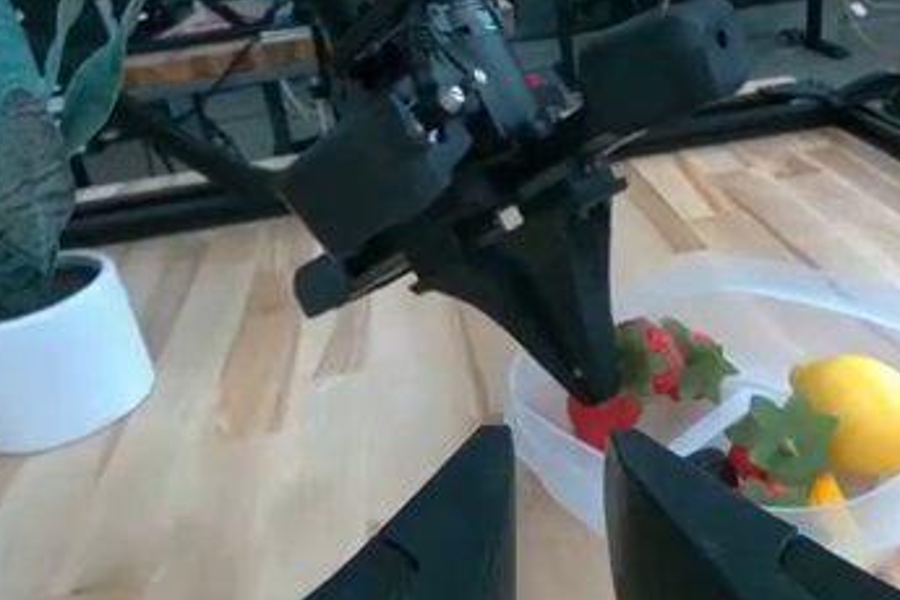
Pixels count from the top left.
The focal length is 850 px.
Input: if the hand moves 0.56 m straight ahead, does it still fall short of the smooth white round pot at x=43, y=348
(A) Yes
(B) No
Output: (B) No
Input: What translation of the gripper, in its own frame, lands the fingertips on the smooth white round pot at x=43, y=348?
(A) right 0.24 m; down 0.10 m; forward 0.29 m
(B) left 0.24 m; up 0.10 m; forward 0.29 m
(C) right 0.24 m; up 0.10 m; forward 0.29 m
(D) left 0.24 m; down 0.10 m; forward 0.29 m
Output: (D) left 0.24 m; down 0.10 m; forward 0.29 m
